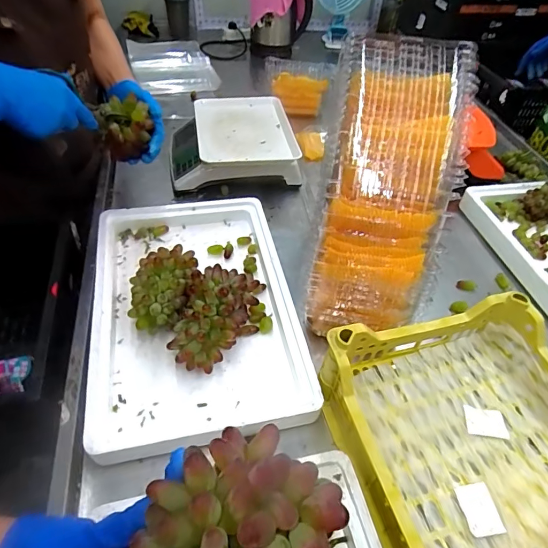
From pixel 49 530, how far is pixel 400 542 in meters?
0.348

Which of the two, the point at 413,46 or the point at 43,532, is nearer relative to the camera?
the point at 43,532

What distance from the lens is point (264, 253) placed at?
0.742m

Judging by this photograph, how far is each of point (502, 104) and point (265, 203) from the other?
33.71 inches

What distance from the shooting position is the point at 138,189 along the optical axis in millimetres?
894

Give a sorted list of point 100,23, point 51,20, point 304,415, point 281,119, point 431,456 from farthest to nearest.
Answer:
point 281,119 → point 100,23 → point 51,20 → point 304,415 → point 431,456

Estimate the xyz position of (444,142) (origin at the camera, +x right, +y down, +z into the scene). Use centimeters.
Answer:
(22.1, -17.0, 53.2)

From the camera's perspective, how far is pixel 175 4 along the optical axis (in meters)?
1.432

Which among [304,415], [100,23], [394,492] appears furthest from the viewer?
[100,23]

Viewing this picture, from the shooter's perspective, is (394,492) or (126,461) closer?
(394,492)

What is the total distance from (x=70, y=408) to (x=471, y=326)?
56.3cm

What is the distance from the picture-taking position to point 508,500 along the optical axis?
473 millimetres

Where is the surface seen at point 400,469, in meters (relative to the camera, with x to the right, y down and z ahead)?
(0.149, 0.232, 0.486)

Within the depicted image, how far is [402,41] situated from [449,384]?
47.2 centimetres

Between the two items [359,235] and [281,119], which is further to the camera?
[281,119]

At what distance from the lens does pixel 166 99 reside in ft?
3.970

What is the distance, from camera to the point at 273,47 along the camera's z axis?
1376mm

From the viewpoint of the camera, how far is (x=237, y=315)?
0.588 metres

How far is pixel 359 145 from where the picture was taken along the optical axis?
1.754 feet

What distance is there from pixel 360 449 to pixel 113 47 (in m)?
0.923

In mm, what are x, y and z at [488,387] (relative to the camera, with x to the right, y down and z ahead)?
(296, 157, 567)

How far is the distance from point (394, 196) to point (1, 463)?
72.3cm

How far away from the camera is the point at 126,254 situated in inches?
29.04
